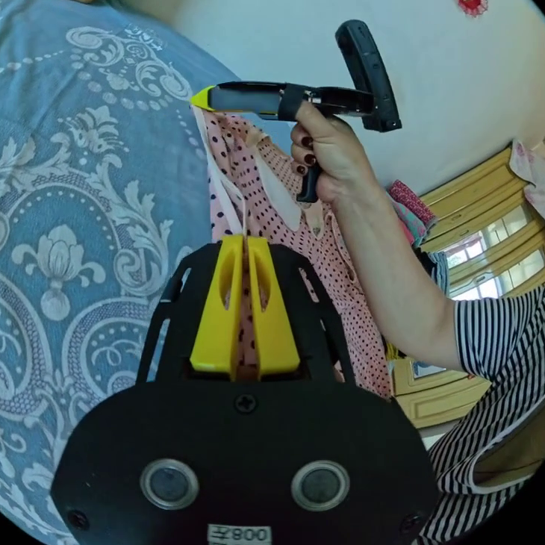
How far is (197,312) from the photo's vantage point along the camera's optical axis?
76mm

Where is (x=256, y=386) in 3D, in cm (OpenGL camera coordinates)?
(-0.4, -3.3, -5.6)

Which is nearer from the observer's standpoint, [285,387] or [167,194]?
[285,387]

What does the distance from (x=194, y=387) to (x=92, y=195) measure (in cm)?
18.9

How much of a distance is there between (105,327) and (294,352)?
0.14 metres

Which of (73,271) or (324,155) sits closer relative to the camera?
(73,271)

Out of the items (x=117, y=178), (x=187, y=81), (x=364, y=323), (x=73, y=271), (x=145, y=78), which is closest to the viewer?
(x=73, y=271)

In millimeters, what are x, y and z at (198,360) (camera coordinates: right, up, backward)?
(-23, -29, -63)

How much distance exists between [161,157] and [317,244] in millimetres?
401

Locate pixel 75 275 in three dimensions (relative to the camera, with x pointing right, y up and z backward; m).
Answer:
(-0.147, -0.007, -0.113)

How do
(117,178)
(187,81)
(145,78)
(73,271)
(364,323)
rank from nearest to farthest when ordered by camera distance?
(73,271)
(117,178)
(145,78)
(187,81)
(364,323)

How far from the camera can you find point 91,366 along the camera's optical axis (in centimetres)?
10.6

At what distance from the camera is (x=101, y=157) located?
5.63 inches

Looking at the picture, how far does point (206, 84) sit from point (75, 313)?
53.4 centimetres

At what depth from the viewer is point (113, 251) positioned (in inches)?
5.69

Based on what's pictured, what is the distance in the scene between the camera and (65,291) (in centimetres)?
10.4

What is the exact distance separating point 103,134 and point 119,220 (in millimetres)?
112

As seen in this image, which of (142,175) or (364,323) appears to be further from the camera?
(364,323)

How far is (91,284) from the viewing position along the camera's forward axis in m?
0.12

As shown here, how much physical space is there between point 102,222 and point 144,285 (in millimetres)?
69

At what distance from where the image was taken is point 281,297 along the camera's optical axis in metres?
0.09

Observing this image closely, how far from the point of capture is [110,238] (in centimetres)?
14.4

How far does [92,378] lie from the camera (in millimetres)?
104
